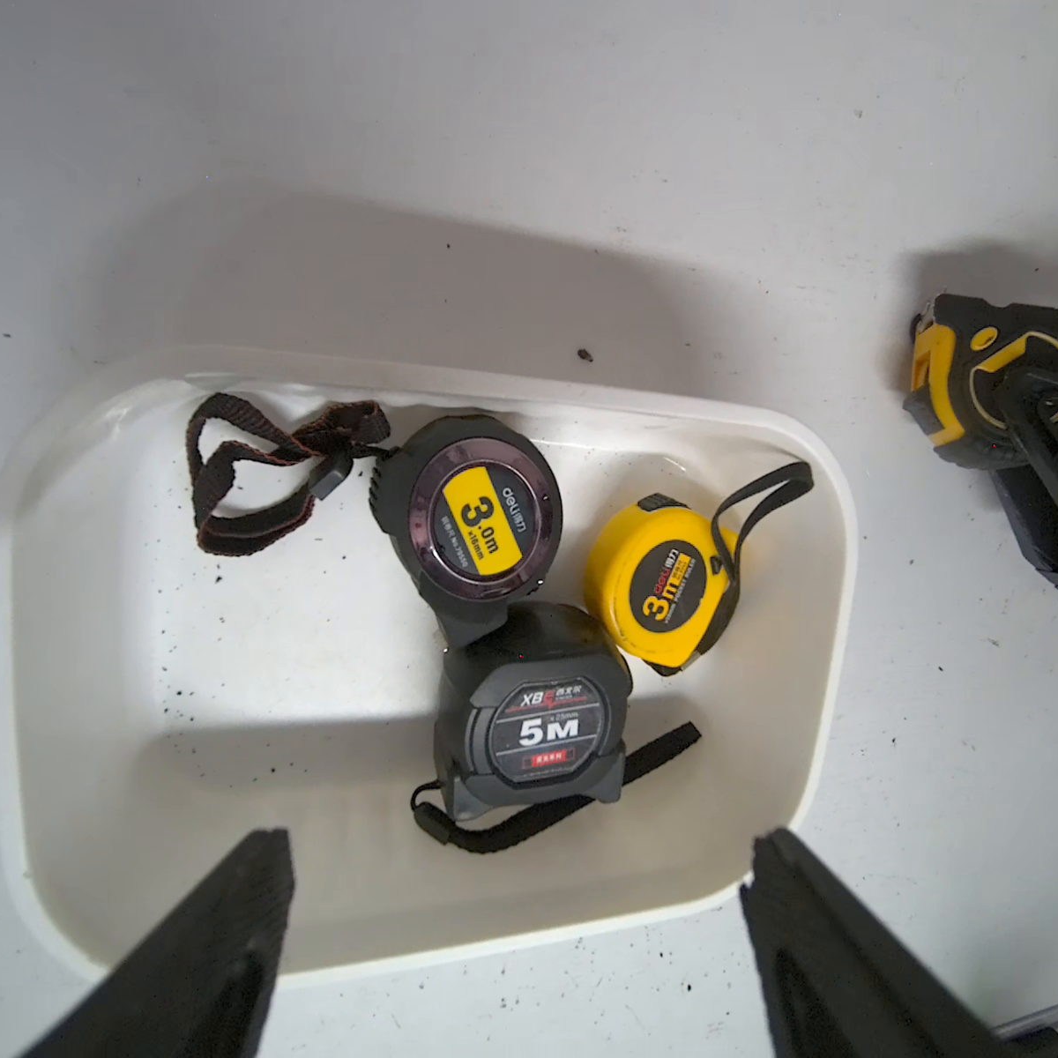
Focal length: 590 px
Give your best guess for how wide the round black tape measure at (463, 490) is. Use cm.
About 5.5 cm across.
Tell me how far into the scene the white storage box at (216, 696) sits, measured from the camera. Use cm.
I'd say 21.1 cm.
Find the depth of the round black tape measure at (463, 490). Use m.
Around 0.186 m.
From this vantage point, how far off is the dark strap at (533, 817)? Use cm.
22.3 cm.
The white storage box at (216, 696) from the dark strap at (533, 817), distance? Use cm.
Straight line: 12.3 cm.
